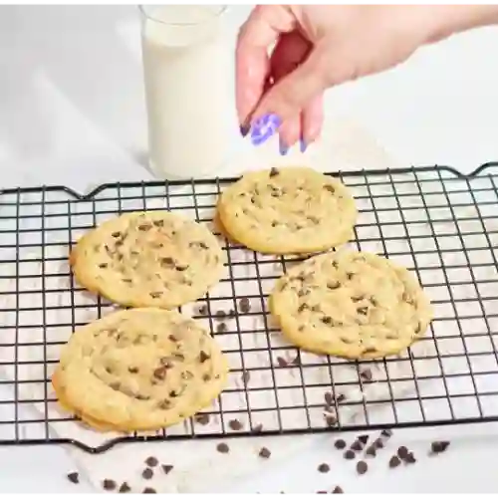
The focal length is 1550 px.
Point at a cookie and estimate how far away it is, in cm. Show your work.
Pixel: (139, 370)
Endpoints: (52, 381), (225, 360)
Apparent span = √((225 - 52)² + (381 - 360)²) = 174 px
Physical span ≈ 8.8 cm
Distance = focal length × physical span / apparent span = 1550 × 8.8 / 174 = 78.4 cm
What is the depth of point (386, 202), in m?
0.912
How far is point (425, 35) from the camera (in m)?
0.746
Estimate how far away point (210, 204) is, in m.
0.909
